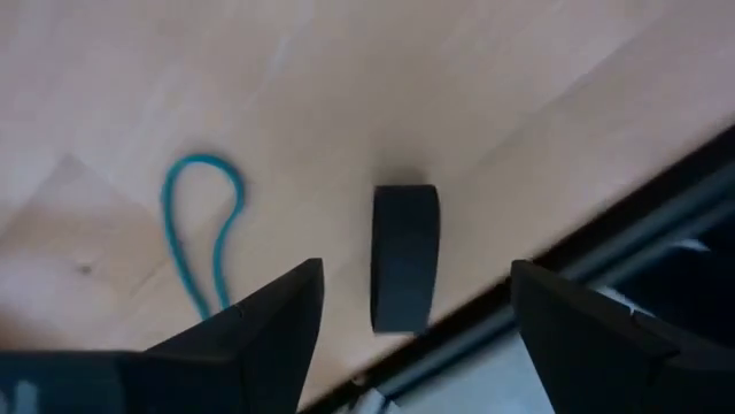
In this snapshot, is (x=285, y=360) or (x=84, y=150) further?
(x=84, y=150)

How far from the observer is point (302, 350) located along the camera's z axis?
0.087 metres

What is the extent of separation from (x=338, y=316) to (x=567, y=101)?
0.116 metres

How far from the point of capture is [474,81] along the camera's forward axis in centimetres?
11.4

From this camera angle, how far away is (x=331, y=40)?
0.108 meters

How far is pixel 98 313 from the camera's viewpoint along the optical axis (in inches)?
5.99

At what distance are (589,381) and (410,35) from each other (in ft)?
0.316

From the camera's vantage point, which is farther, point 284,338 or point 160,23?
point 160,23

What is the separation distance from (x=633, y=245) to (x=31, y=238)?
0.730ft

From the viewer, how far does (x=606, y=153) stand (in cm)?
12.5

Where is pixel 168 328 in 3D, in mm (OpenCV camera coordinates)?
(-86, 49, 156)

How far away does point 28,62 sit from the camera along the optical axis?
0.358ft

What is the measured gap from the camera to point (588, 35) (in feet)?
0.354

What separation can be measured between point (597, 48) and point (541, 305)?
7.9 centimetres

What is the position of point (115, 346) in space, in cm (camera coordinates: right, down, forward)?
(-11.1, 5.9, 16.0)

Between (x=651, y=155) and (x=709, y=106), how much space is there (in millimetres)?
21

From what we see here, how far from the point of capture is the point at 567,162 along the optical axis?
126 millimetres

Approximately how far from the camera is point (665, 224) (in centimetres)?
13.3

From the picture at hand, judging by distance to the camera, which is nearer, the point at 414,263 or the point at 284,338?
the point at 284,338

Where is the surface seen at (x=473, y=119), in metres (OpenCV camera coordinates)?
(0.033, -0.029, 0.119)

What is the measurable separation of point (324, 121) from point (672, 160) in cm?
11.9
